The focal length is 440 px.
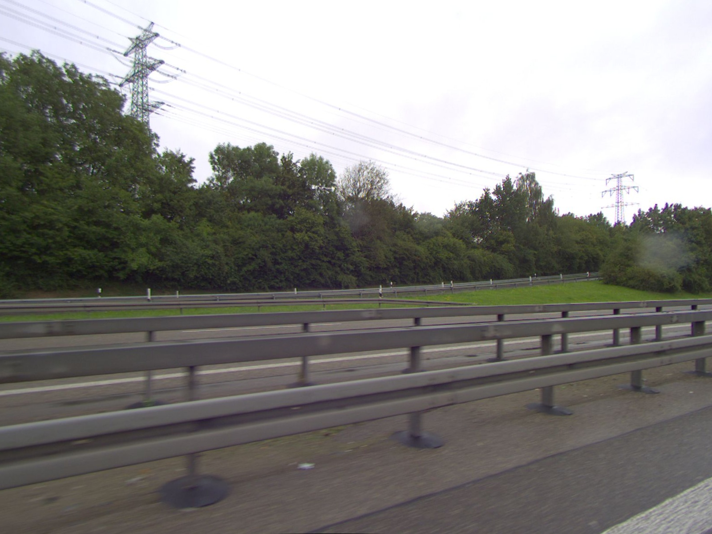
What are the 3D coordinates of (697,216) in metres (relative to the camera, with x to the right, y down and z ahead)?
(53.51, -7.54, 71.97)

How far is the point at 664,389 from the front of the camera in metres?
6.14

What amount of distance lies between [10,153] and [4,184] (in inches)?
112

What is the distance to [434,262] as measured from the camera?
5798 cm

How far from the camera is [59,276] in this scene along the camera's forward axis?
3061 cm

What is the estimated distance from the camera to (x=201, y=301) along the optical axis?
70.3ft

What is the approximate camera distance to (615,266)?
59482 millimetres

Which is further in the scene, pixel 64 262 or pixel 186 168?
pixel 186 168

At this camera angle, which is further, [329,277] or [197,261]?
[329,277]

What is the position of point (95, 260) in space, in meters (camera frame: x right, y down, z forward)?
(-18.97, -0.43, 30.98)

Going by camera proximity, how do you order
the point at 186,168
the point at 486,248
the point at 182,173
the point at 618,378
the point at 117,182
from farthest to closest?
the point at 486,248 > the point at 186,168 > the point at 182,173 > the point at 117,182 > the point at 618,378

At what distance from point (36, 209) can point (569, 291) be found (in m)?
48.6

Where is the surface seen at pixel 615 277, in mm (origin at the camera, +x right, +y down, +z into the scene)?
(33820, 1396, 59228)

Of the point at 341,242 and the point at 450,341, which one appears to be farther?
the point at 341,242

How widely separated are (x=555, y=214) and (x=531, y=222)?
23.8ft

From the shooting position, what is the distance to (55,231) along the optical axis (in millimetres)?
28721

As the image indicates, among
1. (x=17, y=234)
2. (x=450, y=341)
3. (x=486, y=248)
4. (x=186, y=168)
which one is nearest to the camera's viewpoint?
(x=450, y=341)

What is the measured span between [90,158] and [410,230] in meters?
36.6

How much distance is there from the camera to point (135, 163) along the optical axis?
35853mm

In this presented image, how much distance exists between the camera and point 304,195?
150ft

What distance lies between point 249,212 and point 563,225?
203ft

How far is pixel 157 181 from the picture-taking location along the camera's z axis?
36658mm

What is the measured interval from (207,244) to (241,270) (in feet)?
12.3
